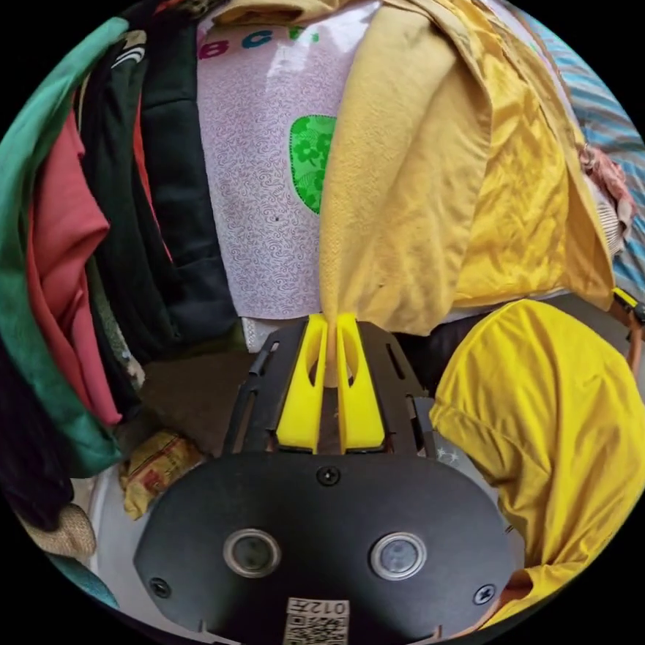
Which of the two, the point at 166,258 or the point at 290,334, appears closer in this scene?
the point at 290,334

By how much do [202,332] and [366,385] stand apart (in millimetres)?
178

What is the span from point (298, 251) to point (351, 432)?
0.555 feet

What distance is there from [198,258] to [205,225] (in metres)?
0.03

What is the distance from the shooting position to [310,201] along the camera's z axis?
7.02 inches

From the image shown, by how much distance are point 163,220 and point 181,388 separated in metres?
1.29

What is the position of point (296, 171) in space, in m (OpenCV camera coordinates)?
(-0.024, -0.140, 0.161)

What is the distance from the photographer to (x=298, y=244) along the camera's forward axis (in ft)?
0.62

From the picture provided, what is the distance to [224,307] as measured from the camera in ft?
0.65

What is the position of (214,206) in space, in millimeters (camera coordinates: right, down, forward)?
(-109, -117, 171)

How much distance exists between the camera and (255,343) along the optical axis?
0.25 m

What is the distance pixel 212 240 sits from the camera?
0.584ft

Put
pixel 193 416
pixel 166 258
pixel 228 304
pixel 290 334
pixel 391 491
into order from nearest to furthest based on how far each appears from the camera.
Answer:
pixel 391 491 < pixel 290 334 < pixel 166 258 < pixel 228 304 < pixel 193 416

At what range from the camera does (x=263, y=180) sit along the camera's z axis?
0.514 ft

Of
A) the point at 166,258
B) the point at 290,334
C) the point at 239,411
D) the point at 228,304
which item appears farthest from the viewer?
the point at 228,304

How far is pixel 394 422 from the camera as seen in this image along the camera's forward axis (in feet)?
0.21

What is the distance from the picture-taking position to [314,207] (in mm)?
181

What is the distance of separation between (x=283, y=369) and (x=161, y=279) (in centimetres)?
15.4

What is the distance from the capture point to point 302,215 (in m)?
0.18

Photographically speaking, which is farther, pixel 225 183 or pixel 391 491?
pixel 225 183

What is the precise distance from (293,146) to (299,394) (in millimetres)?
205

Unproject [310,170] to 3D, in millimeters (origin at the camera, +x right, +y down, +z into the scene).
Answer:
(-11, -146, 165)
